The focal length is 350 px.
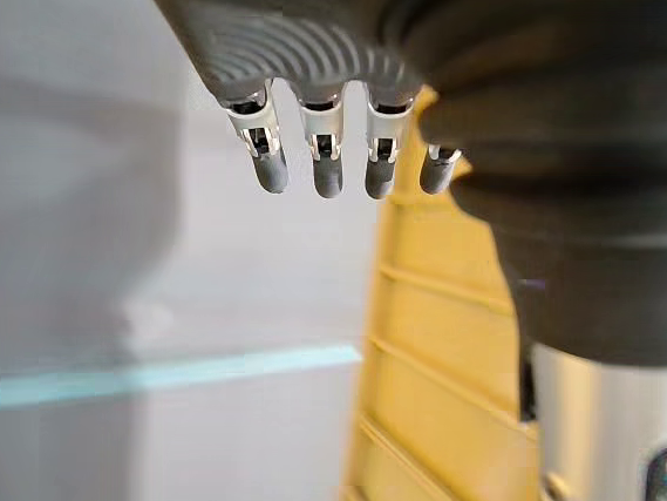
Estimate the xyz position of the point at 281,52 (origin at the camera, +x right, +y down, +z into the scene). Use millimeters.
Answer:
(-10, -40, 72)

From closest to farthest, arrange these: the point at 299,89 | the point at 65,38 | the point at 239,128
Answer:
the point at 299,89 → the point at 239,128 → the point at 65,38

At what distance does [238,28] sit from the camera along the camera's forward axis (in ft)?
0.22

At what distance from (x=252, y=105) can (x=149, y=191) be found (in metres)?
0.78

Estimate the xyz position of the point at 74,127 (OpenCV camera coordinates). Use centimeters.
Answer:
(-49.2, -23.5, 70.4)

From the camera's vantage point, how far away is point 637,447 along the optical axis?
0.166 feet

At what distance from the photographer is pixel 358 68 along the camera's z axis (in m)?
0.07

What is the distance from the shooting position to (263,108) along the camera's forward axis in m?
0.11

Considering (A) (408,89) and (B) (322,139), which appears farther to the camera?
(B) (322,139)

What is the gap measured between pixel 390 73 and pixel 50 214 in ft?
2.74

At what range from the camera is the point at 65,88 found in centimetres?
68.7

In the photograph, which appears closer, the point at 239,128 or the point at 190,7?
the point at 190,7

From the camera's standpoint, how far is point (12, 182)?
0.67 meters

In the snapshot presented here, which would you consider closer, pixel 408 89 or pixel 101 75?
pixel 408 89

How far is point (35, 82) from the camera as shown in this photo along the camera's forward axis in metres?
0.67

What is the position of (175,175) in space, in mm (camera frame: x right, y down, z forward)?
(-347, -166, 805)

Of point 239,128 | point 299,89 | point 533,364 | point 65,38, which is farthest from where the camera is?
point 65,38

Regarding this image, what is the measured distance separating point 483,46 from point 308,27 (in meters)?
0.03

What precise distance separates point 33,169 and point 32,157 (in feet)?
0.07

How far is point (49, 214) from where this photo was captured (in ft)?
2.31

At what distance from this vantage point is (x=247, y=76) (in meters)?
0.09

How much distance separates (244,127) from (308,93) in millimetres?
42
